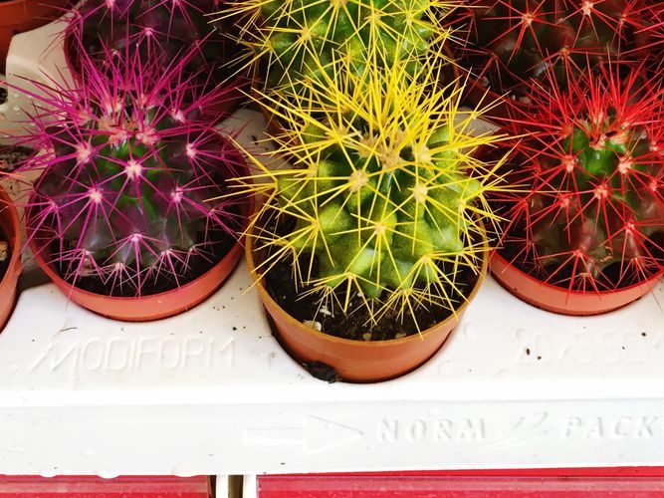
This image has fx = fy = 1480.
Any idea how wide the potted cactus located at <371, 220> is?

~7.5 cm

Estimate how far from the lens the white plastic tray located at <353, 427> is.

~40.1 cm

What's the distance from my viewpoint to the potted cactus located at <371, 220>?

~34.2 cm

